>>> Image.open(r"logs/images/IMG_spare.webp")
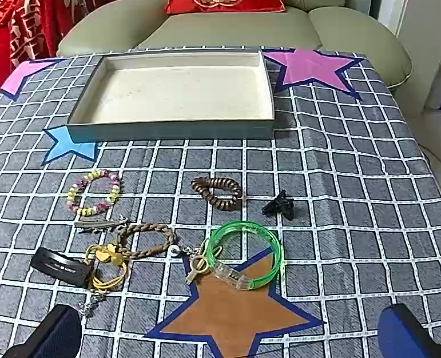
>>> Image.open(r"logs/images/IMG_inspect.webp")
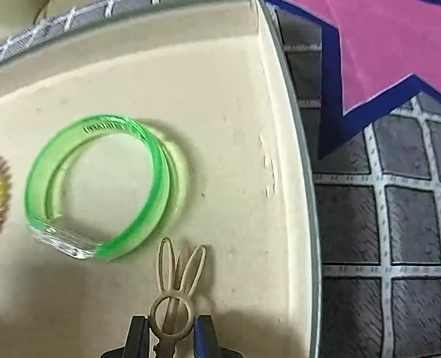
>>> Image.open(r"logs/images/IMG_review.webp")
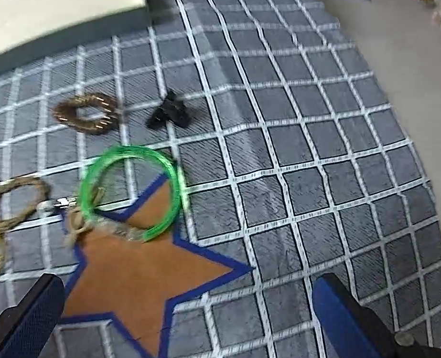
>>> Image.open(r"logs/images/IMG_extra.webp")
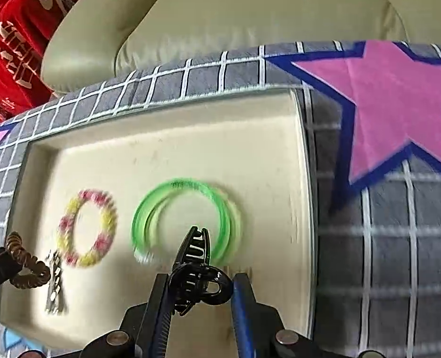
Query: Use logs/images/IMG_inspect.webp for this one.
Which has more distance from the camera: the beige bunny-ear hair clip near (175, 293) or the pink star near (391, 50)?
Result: the pink star
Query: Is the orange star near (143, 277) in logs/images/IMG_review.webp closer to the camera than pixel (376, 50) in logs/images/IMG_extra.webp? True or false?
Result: true
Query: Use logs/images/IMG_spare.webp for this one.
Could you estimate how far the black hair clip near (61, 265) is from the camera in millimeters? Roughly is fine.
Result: 347 millimetres
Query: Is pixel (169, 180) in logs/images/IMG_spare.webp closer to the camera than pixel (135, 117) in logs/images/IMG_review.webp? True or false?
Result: false
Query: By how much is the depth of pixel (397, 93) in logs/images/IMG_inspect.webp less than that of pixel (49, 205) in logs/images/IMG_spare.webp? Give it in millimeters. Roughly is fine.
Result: 248 millimetres
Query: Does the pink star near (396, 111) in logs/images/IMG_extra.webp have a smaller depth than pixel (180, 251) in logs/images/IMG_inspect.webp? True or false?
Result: false
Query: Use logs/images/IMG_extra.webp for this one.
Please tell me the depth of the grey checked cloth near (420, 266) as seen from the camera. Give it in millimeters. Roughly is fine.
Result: 166 millimetres
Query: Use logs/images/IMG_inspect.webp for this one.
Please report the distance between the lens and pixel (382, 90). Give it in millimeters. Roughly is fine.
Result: 160 millimetres
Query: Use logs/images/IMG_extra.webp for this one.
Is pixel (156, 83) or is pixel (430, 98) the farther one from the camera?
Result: pixel (156, 83)
